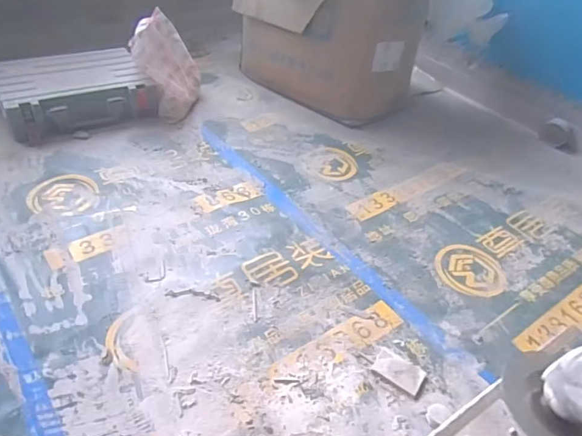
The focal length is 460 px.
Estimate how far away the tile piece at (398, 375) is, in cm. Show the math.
Edge pixels: (376, 359), (422, 388)
Physical size ≈ 10.1 cm
Apparent size = sqrt((422 - 376)^2 + (388 - 359)^2) = 54 px
Depth = focal length * physical size / apparent size = 460 * 10.1 / 54 = 86.0 cm
